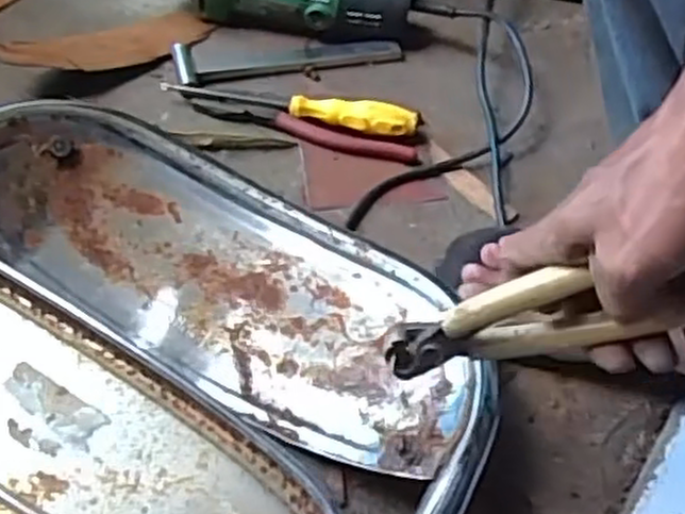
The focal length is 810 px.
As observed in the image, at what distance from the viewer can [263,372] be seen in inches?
21.54

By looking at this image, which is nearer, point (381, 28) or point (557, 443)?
point (557, 443)

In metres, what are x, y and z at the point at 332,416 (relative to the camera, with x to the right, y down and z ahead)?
(-0.007, 0.100, 0.520)

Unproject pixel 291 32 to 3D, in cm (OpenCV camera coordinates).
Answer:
(-4.9, -21.7, 77.1)

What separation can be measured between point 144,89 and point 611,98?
15.77 inches

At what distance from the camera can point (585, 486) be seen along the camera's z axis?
539mm

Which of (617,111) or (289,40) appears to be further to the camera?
(289,40)

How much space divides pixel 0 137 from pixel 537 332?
389 mm

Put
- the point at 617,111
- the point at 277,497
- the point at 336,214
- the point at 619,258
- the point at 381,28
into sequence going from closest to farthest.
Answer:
1. the point at 619,258
2. the point at 277,497
3. the point at 617,111
4. the point at 336,214
5. the point at 381,28

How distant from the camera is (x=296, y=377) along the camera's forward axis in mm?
544

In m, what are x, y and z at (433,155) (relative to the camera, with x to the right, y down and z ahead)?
(0.076, -0.086, 0.691)

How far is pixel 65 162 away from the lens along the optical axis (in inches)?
23.02

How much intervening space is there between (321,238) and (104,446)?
234 millimetres

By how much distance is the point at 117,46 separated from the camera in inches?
28.24

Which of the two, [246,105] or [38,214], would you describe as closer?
[38,214]

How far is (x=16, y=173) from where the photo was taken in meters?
0.564

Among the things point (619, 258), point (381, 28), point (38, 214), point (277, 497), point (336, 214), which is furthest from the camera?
point (381, 28)

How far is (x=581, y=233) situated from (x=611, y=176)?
0.029 metres

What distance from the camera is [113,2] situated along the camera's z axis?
0.786 meters

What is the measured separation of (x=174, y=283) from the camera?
0.580 meters

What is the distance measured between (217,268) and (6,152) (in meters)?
0.173

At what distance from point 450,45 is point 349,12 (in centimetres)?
10.8

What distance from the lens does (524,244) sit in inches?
16.61
